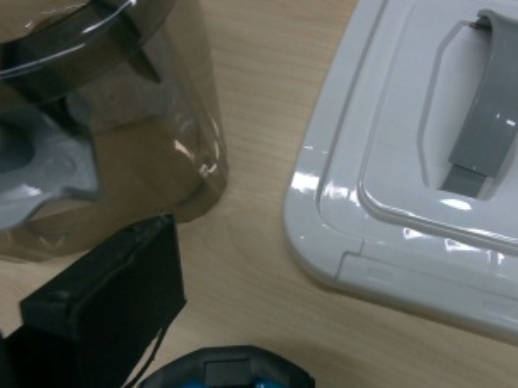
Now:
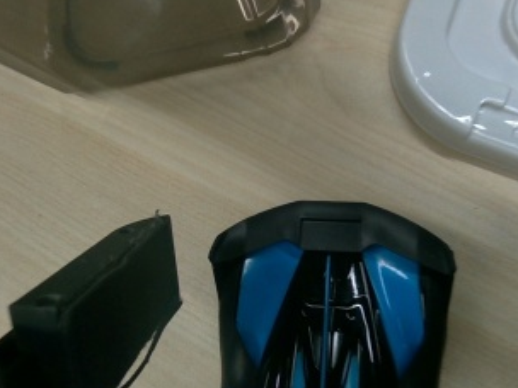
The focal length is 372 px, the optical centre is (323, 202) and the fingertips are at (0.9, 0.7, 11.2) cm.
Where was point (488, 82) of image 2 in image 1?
[348, 236]
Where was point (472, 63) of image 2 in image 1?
[338, 221]
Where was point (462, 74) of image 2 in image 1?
[330, 230]
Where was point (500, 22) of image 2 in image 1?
[356, 189]
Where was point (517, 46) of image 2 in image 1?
[368, 206]
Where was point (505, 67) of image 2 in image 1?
[361, 221]
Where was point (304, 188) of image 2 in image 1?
[218, 327]
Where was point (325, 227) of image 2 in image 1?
[223, 367]
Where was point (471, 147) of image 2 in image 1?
[341, 284]
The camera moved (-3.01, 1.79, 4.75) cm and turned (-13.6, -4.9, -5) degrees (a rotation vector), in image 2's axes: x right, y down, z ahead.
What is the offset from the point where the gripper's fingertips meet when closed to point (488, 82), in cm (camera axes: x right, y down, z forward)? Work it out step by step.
In image 1: (348, 236)
Lens distortion: small
Without the rotation = (348, 236) rotated by (13.6, 4.9, 5) degrees = (381, 151)
Shift in x = 381 - 488 = -107 px
Pixels from centre = 381 - 323 = 58 px
Depth = (focal length · move right - pixels from centre · move ahead) / shift = (372 · (-3.01) - 58 · 4.75) / (-107) = (-1119.72 - 275.5) / (-107) = -1395.22 / (-107) = 13.0 cm
Right of the camera = (x - centre x) · depth / focal length = (488 - 323) · 13.0 / 372 = 5.8 cm
Down from the camera = (y - centre y) · depth / focal length = (82 - 202) · 13.0 / 372 = -4.2 cm
From the fingertips = (right, down, depth) - fingertips = (5.8, -4.2, 13.0) - (0.9, 0.7, 11.2) = (4.9, -4.9, 1.8) cm
Is that point where the fingertips would close? no
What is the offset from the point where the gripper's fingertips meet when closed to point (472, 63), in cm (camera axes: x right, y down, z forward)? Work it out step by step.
In image 1: (338, 221)
Lens distortion: small
Without the rotation = (338, 221) rotated by (13.6, 4.9, 5) degrees = (373, 134)
Shift in x = 373 - 472 = -99 px
Pixels from centre = 373 - 323 = 50 px
Depth = (focal length · move right - pixels from centre · move ahead) / shift = (372 · (-3.01) - 50 · 4.75) / (-99) = (-1119.72 - 237.5) / (-99) = -1357.22 / (-99) = 13.7 cm
Right of the camera = (x - centre x) · depth / focal length = (472 - 323) · 13.7 / 372 = 5.5 cm
Down from the camera = (y - centre y) · depth / focal length = (63 - 202) · 13.7 / 372 = -5.1 cm
From the fingertips = (right, down, depth) - fingertips = (5.5, -5.1, 13.7) - (0.9, 0.7, 11.2) = (4.6, -5.8, 2.5) cm
Is that point where the fingertips would close? no
